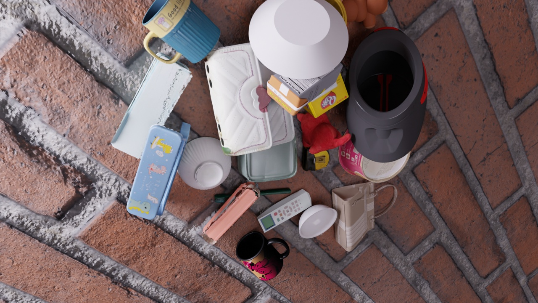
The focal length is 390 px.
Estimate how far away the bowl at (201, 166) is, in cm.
80.9
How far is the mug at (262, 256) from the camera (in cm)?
95.8
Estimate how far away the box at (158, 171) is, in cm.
76.5
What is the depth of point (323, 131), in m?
0.79
